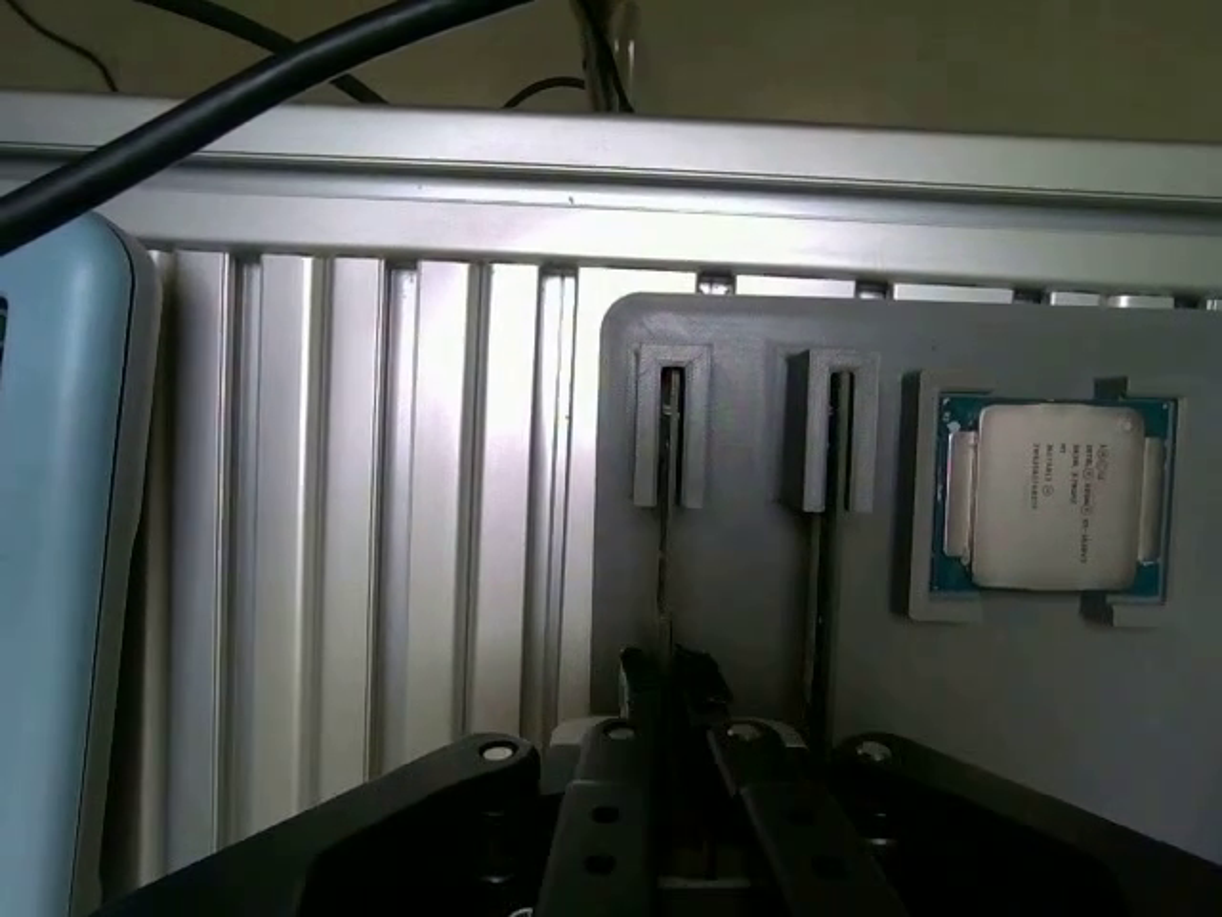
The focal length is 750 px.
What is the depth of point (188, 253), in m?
0.19
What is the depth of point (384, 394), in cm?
19.3
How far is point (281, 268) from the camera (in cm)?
19.0
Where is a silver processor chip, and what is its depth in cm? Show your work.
Pixel: (1054, 524)
Edge pixels: (1051, 588), (1060, 403)
Apparent size = √((1060 − 1051)² + (588 − 403)²) = 185 px
Physical size ≈ 4.2 cm
Depth = focal length × physical size / apparent size = 750 × 4.2 / 185 = 17.0 cm
